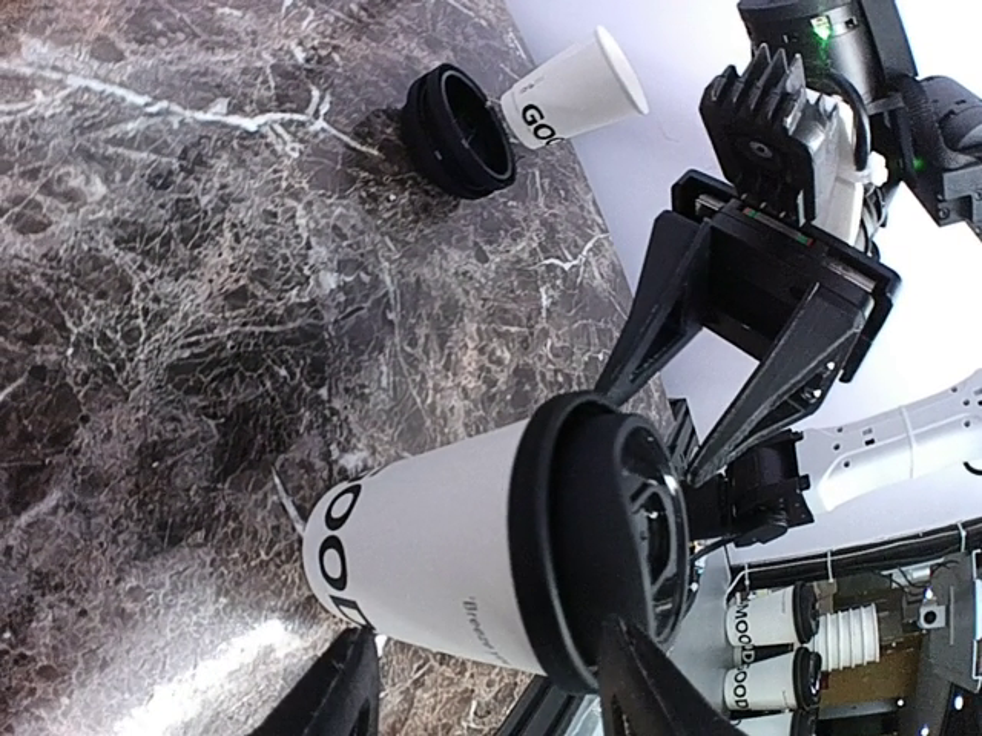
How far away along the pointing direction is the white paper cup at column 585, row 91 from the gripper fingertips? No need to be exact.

roughly 38 cm

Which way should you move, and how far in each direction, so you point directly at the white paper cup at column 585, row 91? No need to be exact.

right: 8 cm, then up: 14 cm

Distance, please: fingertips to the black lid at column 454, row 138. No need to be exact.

roughly 26 cm

